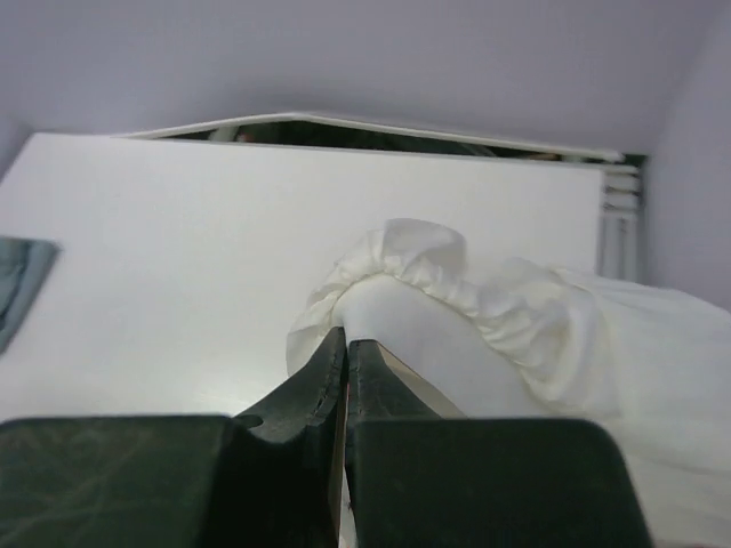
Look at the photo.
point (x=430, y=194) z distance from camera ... 0.674 m
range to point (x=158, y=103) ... 0.813 m
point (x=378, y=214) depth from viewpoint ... 0.676 m
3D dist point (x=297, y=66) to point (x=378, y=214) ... 0.250 m
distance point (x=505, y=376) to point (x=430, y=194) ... 0.318 m
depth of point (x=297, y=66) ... 0.668 m
